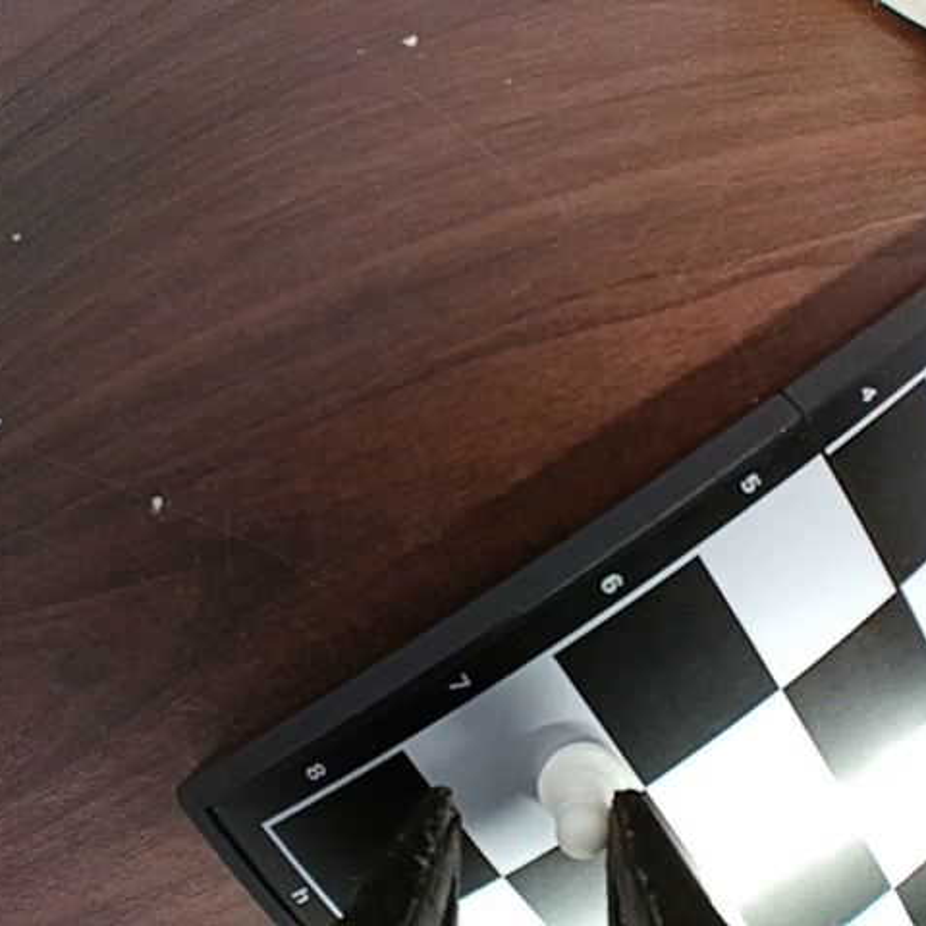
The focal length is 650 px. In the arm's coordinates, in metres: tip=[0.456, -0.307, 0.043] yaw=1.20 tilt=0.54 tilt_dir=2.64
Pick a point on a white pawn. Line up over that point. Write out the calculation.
White pawn: at (581, 776)
Where the gripper would land: (528, 787)
Gap right in the image: about 0.010 m
Gap up in the image: about 0.003 m
Image right, in the arm's axes = (cos(yaw), sin(yaw)) = (cos(1.20), sin(1.20)) = (0.362, 0.932)
Image up, in the arm's axes = (-sin(yaw), cos(yaw)) = (-0.932, 0.362)
Move = gap right * image right + gap up * image up = 0.010 * (0.362, 0.932) + 0.003 * (-0.932, 0.362) = (0.001, 0.010) m
New position = tip + move = (0.456, -0.307) + (0.001, 0.010) = (0.457, -0.297) m
Length of the move = sqrt(0.001^2 + 0.010^2) = 0.010 m
Lined up to begin with (within 0.02 m)? 0.010 < 0.02, so yes
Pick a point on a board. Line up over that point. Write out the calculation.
Board: at (844, 637)
Where the gripper would land: (528, 787)
Gap right in the image: about 0.062 m
Gap up in the image: about 0.025 m
Image right, in the arm's axes = (cos(yaw), sin(yaw)) = (cos(1.20), sin(1.20)) = (0.362, 0.932)
Image up, in the arm's axes = (-sin(yaw), cos(yaw)) = (-0.932, 0.362)
Move = gap right * image right + gap up * image up = 0.062 * (0.362, 0.932) + 0.025 * (-0.932, 0.362) = (-0.001, 0.067) m
New position = tip + move = (0.456, -0.307) + (-0.001, 0.067) = (0.455, -0.240) m
Length of the move = sqrt((-0.001)^2 + 0.067^2) = 0.067 m
Lined up to begin with (within 0.02 m)? 0.067 >= 0.02, so no
